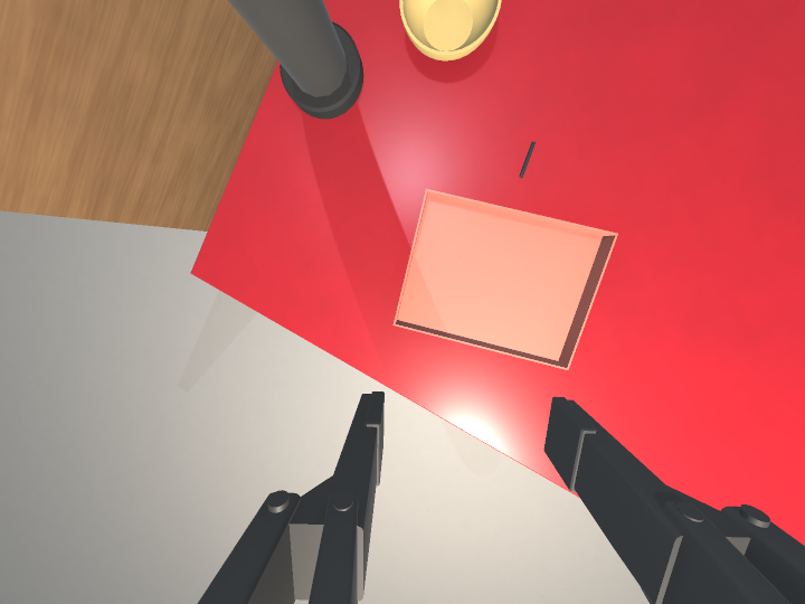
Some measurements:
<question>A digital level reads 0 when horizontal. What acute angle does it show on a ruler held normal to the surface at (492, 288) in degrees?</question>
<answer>90</answer>
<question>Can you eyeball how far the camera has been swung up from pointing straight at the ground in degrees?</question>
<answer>11</answer>
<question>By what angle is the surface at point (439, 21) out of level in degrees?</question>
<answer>0</answer>
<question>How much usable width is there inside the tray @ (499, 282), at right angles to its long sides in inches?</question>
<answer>6</answer>
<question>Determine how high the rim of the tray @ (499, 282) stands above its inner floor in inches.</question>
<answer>1</answer>
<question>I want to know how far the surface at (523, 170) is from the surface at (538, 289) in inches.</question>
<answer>5</answer>
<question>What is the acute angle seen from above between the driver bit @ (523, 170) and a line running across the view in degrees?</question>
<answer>72</answer>
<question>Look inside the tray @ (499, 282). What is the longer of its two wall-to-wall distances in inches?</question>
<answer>8</answer>
